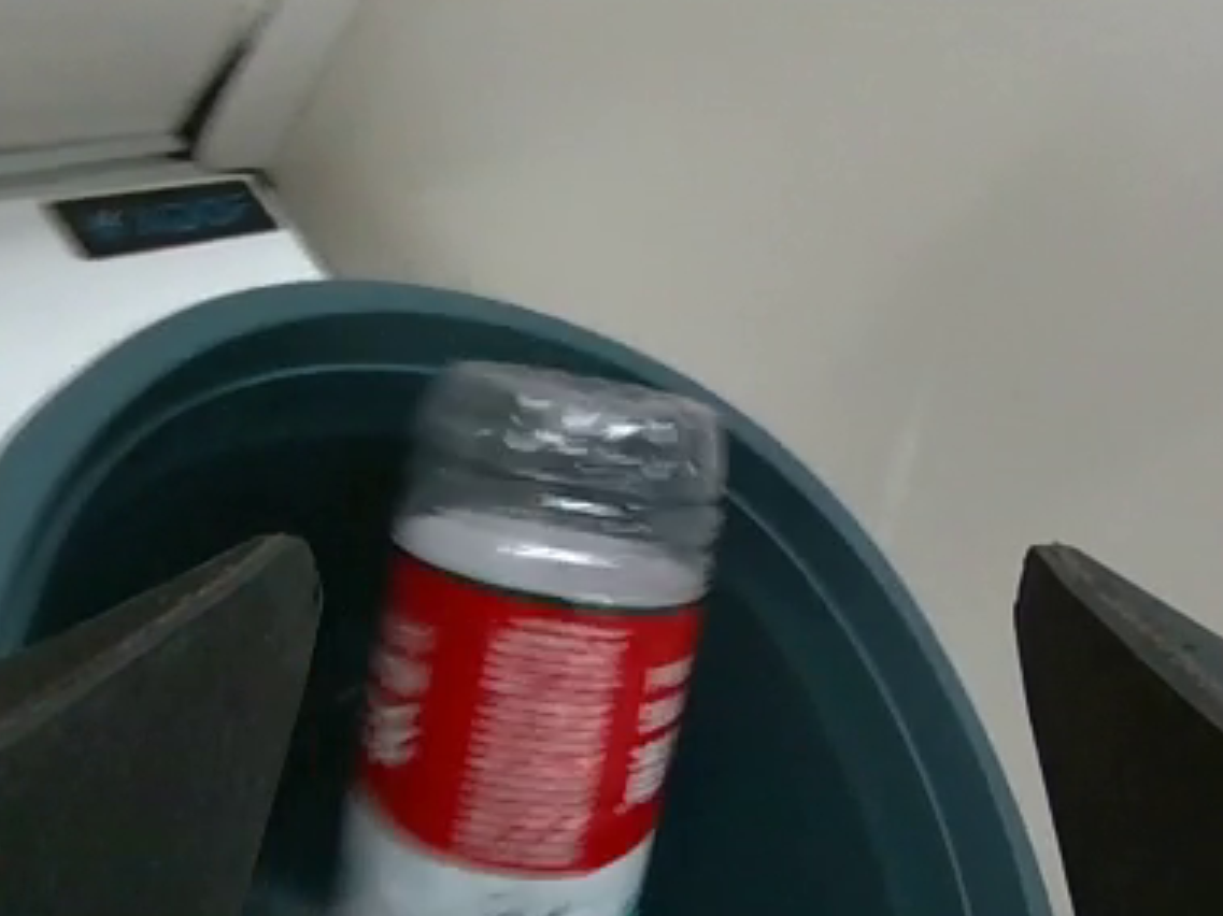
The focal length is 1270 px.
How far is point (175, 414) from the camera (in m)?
0.245
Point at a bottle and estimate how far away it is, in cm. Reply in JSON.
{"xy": [553, 537], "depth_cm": 25.6}
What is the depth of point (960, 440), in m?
0.536
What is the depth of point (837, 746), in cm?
34.7
